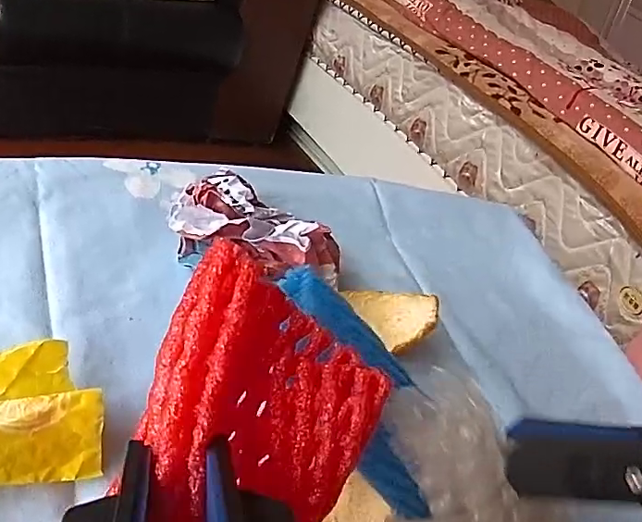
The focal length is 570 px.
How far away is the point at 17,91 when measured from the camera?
3.444ft

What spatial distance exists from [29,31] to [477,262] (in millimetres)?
1003

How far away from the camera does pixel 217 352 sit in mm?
116

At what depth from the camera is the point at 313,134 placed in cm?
140.0

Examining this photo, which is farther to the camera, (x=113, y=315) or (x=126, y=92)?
(x=126, y=92)

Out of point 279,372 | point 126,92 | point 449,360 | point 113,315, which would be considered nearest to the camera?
point 279,372

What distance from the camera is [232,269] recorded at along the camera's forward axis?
12.5 cm

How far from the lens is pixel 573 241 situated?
824 millimetres

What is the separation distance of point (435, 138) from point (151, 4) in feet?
2.099

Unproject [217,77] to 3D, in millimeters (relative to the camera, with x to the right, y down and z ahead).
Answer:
(-224, -432, 1275)

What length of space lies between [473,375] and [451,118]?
0.815m

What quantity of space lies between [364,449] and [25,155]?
1.204m

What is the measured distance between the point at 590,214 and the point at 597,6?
2530mm

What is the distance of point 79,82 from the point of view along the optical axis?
110.8 cm

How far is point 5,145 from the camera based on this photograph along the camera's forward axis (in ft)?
3.634

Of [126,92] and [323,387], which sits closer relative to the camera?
[323,387]

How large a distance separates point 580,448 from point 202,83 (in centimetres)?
125.5

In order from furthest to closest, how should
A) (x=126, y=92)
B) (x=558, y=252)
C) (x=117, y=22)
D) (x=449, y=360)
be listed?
(x=126, y=92) > (x=117, y=22) > (x=558, y=252) > (x=449, y=360)

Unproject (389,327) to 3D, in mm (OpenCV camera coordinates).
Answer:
(33, 30, 268)

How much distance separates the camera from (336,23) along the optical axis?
4.177 feet

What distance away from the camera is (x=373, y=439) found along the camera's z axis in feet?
0.490

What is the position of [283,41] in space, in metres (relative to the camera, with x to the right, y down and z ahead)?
(-0.069, -0.526, 1.301)

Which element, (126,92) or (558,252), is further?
(126,92)
